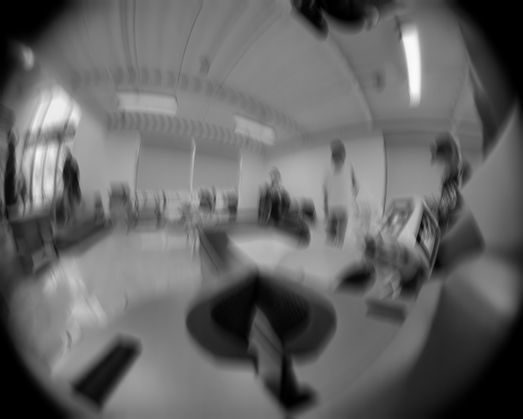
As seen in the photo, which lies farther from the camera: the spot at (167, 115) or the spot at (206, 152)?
spot at (206, 152)
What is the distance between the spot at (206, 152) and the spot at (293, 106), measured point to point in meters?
2.99
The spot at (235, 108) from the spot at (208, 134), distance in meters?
1.86
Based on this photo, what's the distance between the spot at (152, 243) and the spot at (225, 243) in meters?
2.29
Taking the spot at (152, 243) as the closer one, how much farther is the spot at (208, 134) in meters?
1.63
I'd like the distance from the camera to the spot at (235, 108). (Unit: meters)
2.01
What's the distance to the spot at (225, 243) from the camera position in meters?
0.48
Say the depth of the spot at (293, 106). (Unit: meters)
2.04
